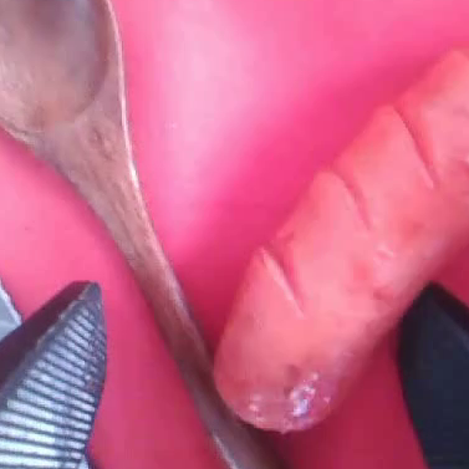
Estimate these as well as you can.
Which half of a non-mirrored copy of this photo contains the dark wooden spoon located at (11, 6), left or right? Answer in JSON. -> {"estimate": "left"}
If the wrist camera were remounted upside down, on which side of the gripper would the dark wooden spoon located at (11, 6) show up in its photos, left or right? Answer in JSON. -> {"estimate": "right"}
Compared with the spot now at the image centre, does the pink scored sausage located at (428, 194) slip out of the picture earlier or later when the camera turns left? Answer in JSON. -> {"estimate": "earlier"}
